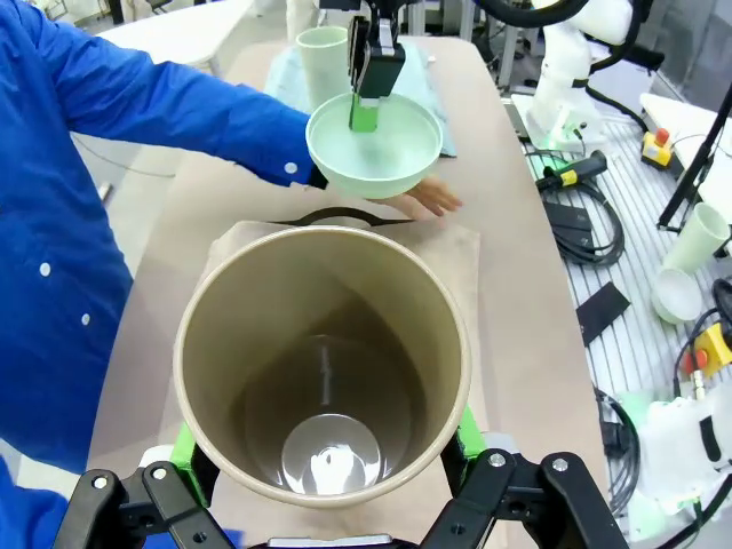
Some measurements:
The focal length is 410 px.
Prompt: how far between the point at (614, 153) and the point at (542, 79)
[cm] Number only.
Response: 26

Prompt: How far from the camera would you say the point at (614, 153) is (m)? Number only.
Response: 0.87

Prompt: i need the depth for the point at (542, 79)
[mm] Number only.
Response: 823

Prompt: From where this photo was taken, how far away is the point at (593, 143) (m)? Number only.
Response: 0.85

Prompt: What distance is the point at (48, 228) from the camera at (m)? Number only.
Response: 0.36

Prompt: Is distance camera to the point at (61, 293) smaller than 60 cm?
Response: yes

